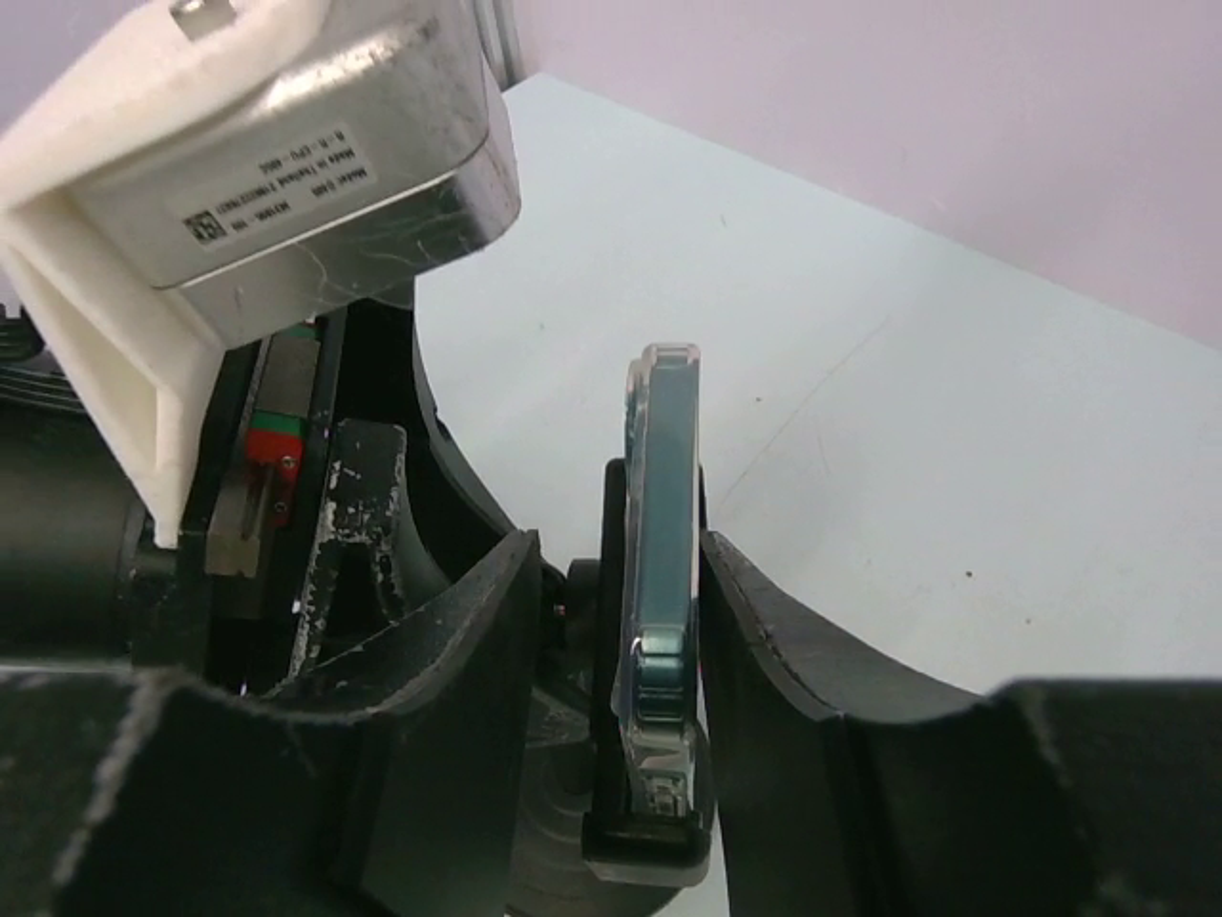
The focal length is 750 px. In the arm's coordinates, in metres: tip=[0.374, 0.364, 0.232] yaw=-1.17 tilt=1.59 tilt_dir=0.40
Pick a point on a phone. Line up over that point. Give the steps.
Phone: pixel (663, 554)
Going straight down, the gripper lands at: (662, 831)
Offset right in the image ≈ 0.011 m
Offset up in the image ≈ -0.013 m (measured in the arm's xy plane; from this camera angle, the point appears above the landing spot)
Image right, in the arm's axes = (cos(yaw), sin(yaw)) = (cos(-1.17), sin(-1.17)) = (0.390, -0.921)
Image up, in the arm's axes = (-sin(yaw), cos(yaw)) = (0.921, 0.390)
Move = offset right * image right + offset up * image up = 0.011 * (0.390, -0.921) + (-0.013) * (0.921, 0.390) = (-0.008, -0.015) m
New position = tip + move = (0.374, 0.364) + (-0.008, -0.015) = (0.366, 0.349) m
Length of the move = sqrt((-0.008)^2 + (-0.015)^2) = 0.017 m
Lined up before the move (within 0.02 m)? 0.017 < 0.02, so yes
